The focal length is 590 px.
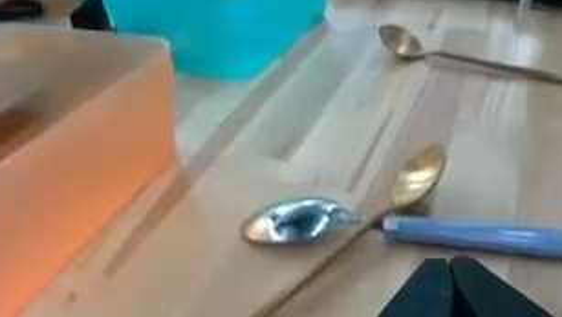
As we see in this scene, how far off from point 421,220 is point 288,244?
0.07m

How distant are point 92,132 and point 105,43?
0.10m

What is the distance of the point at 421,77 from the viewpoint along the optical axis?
44.2 centimetres

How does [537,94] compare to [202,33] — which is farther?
[202,33]

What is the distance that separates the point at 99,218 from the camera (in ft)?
1.04

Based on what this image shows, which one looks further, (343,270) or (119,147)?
(119,147)

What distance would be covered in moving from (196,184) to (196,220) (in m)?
0.03

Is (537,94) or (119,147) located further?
(537,94)

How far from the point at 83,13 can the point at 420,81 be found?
0.32 m

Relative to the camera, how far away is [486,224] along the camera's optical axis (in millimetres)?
276

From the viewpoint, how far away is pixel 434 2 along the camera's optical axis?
1.904 ft

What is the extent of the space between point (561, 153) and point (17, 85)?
1.122 ft

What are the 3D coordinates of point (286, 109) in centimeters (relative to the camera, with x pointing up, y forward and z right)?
(3.4, 41.8, 0.5)

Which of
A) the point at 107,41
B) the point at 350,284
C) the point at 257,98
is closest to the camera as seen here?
the point at 350,284

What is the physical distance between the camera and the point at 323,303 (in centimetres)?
25.9

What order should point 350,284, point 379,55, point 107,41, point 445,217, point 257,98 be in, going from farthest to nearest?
point 379,55
point 257,98
point 107,41
point 445,217
point 350,284

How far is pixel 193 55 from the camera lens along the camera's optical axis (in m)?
0.47

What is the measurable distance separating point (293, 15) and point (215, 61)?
88 millimetres

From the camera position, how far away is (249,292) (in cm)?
27.2

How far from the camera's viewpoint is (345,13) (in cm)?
57.3

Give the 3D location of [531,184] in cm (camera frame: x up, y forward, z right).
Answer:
(-1.4, 31.3, 14.0)

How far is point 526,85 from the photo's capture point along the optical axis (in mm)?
417

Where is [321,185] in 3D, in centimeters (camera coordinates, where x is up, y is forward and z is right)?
(-1.6, 33.5, 2.3)
